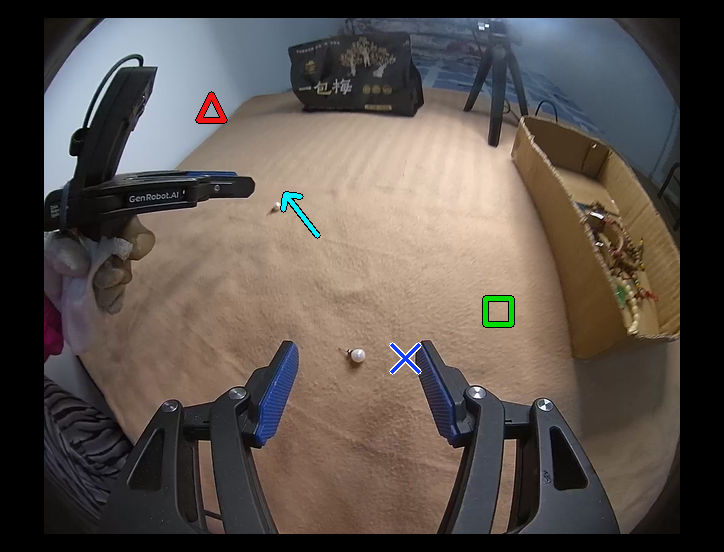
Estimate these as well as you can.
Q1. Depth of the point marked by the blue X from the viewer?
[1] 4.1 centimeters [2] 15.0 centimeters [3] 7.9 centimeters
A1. 2

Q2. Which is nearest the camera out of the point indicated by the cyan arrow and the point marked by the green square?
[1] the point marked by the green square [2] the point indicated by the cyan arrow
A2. 1

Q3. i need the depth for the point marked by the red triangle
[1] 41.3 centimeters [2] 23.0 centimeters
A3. 1

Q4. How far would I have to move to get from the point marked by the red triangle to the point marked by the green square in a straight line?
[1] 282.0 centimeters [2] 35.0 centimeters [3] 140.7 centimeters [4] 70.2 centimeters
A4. 4

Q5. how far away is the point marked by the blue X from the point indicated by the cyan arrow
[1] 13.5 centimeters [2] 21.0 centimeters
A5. 2

